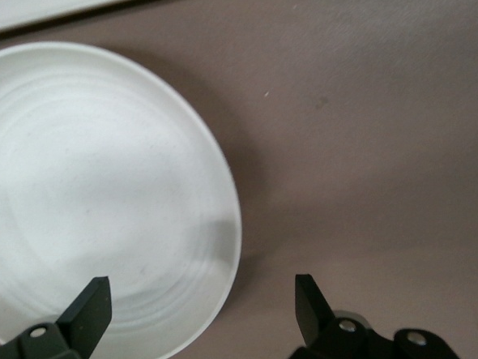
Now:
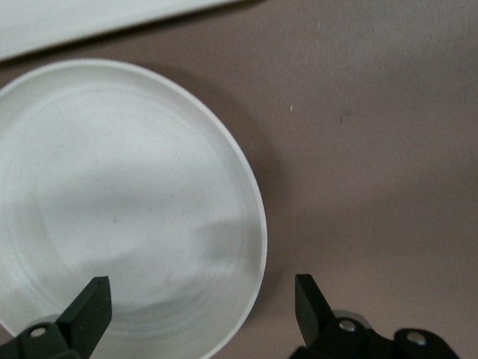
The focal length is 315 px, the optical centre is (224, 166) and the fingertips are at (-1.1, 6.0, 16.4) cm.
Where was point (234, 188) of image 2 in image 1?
[208, 177]
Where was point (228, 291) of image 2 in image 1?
[204, 281]
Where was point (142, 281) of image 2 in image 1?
[117, 273]
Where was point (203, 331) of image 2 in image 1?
[180, 321]
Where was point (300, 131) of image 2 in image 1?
[277, 118]
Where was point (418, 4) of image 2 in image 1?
out of view
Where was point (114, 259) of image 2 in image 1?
[89, 251]
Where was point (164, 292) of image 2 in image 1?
[139, 283]
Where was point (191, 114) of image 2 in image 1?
[162, 101]
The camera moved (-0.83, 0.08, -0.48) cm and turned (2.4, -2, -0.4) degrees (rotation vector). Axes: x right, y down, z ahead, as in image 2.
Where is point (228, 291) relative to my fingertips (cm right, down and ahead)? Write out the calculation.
In image 1: (204, 281)
Lens distortion: small
Corrected for the turn = (204, 281) rotated by (-2.4, 2, 0.4) degrees = (214, 296)
Disparity in x = 214 − 228 = -14 px
Pixels from centre = 214 − 224 = -10 px
Depth = (focal length × move right − pixels from centre × move ahead) ÷ disparity = (315 × (-0.83) − (-10) × (-0.48)) ÷ (-14) = (-261.45 − 4.8) ÷ (-14) = -266.25 ÷ (-14) = 19.0 cm
Right of the camera = (x − centre x) × depth ÷ focal length = (228 − 224) × 19.0 ÷ 315 = 0.2 cm
Down from the camera = (y − centre y) × depth ÷ focal length = (291 − 166) × 19.0 ÷ 315 = 7.5 cm
Offset = (right, down, depth) − fingertips = (0.2, 7.5, 19.0) − (-1.1, 6.0, 16.4) = (1.3, 1.5, 2.6) cm
Between the fingers? no
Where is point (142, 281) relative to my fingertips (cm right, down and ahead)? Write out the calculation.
In image 1: (117, 273)
Lens distortion: small
Corrected for the turn = (117, 273) rotated by (-2.4, 2, 0.4) degrees = (127, 286)
Disparity in x = 127 − 142 = -15 px
Pixels from centre = 127 − 224 = -97 px
Depth = (focal length × move right − pixels from centre × move ahead) ÷ disparity = (315 × (-0.83) − (-97) × (-0.48)) ÷ (-15) = (-261.45 − 46.56) ÷ (-15) = -308.01 ÷ (-15) = 20.5 cm
Right of the camera = (x − centre x) × depth ÷ focal length = (142 − 224) × 20.5 ÷ 315 = -5.3 cm
Down from the camera = (y − centre y) × depth ÷ focal length = (281 − 166) × 20.5 ÷ 315 = 7.5 cm
Offset = (right, down, depth) − fingertips = (-5.3, 7.5, 20.5) − (-1.1, 6.0, 16.4) = (-4.2, 1.5, 4.1) cm
Between the fingers? no
